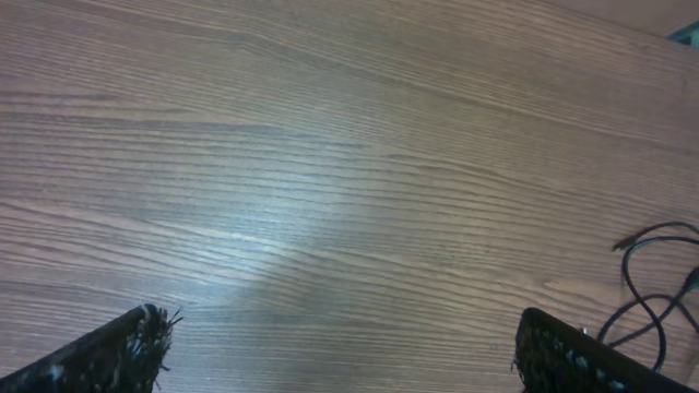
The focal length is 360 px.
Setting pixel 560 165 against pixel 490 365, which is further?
pixel 560 165

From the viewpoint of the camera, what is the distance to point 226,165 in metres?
0.372

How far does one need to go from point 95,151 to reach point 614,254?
2.003 ft

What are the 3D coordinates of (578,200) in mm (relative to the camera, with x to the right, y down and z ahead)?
(296, 7, 448)

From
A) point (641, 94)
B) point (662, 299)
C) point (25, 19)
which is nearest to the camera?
point (25, 19)

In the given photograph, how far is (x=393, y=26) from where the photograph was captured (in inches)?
17.10

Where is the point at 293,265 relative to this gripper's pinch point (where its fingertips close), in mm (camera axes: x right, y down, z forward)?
(-55, 39, 276)

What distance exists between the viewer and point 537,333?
0.087 metres

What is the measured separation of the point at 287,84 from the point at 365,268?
0.221 metres

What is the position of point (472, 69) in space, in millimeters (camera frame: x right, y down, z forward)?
(159, -159, 447)

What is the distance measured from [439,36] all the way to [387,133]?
0.150 metres

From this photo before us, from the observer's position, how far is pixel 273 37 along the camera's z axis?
0.403 m

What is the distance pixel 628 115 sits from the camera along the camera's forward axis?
0.484m

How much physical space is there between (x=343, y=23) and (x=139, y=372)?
16.60 inches

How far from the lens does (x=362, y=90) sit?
1.358ft

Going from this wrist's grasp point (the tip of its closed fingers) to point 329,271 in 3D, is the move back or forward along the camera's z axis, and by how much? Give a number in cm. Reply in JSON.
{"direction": "forward", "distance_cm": 28.2}

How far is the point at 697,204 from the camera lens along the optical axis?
0.483 meters

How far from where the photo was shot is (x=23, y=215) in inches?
13.00

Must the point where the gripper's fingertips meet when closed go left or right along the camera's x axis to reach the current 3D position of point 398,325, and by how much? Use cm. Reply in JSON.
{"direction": "right", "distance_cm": 5.6}

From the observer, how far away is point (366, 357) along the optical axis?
371mm

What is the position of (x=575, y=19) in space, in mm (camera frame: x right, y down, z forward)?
(320, -246, 491)

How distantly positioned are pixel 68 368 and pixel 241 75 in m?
0.371

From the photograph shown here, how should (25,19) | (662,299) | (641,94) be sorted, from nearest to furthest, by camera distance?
(25,19) → (662,299) → (641,94)

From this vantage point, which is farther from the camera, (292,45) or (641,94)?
(641,94)

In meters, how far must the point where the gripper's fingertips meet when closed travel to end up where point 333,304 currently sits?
0.289

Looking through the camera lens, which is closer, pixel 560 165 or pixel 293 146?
pixel 293 146

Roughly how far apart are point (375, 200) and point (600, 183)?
0.306m
